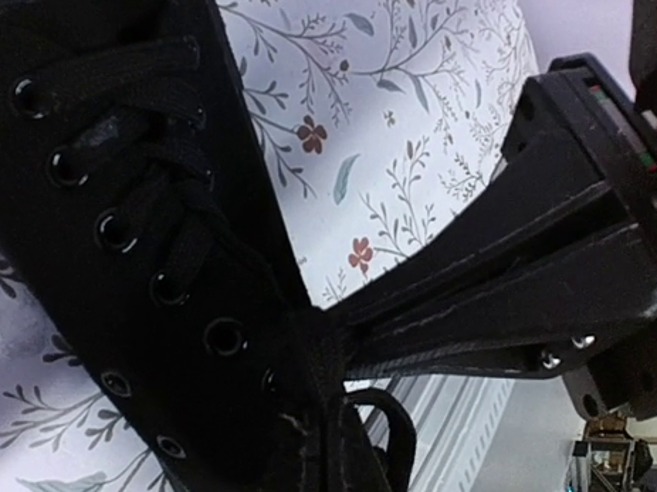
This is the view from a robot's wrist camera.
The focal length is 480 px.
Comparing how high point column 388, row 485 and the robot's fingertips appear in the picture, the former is lower.
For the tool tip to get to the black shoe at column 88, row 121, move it 0.048m to the left, 0.059m up and 0.024m forward.
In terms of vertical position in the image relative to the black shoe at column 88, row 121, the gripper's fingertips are further down.
